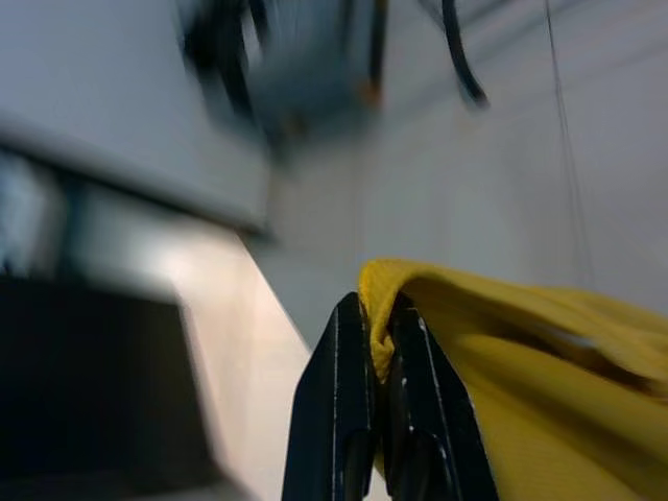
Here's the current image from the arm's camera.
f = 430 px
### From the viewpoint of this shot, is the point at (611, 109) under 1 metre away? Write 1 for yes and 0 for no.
1

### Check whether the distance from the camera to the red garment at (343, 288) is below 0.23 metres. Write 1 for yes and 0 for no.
Not in this picture.

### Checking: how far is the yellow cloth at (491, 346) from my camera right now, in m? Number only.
0.105

